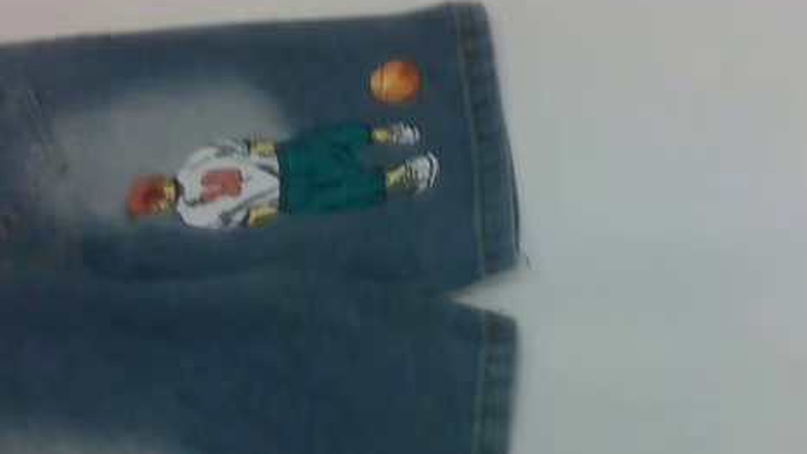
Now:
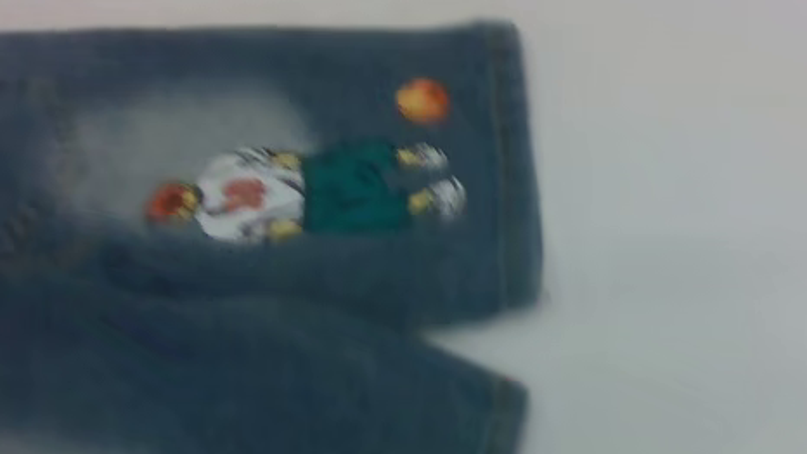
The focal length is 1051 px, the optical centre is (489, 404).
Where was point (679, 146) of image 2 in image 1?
[645, 106]
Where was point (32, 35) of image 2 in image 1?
[8, 47]
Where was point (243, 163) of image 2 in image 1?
[221, 154]
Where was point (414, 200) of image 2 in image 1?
[391, 176]
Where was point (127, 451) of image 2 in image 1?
[126, 435]
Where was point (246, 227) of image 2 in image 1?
[226, 215]
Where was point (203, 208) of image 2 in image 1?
[183, 199]
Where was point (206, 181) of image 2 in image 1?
[185, 173]
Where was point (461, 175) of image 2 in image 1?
[436, 150]
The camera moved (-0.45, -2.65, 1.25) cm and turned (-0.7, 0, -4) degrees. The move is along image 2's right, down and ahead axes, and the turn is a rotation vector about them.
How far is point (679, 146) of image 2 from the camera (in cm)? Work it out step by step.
Match in image 1: (645, 106)
Lens distortion: small
Corrected for the turn = (645, 106) rotated by (0.7, 0, 4) degrees = (666, 104)
Disparity in y = 104 − 146 = -42 px
Pixels from centre = 104 − 404 = -300 px
Depth = (focal length × move down − pixels from centre × move ahead) ÷ disparity = (1051 × (-2.65) − (-300) × 1.25) ÷ (-42) = (-2785.15 − (-375)) ÷ (-42) = -2410.15 ÷ (-42) = 57.4 cm
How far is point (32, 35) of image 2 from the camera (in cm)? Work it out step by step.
Match in image 1: (8, 47)
Lens distortion: small
Corrected for the turn = (8, 47) rotated by (0.7, 0, 4) degrees = (33, 0)
Disparity in y = 0 − 35 = -35 px
Pixels from centre = 0 − 404 = -404 px
Depth = (focal length × move down − pixels from centre × move ahead) ÷ disparity = (1051 × (-2.65) − (-404) × 1.25) ÷ (-35) = (-2785.15 − (-505)) ÷ (-35) = -2280.15 ÷ (-35) = 65.1 cm
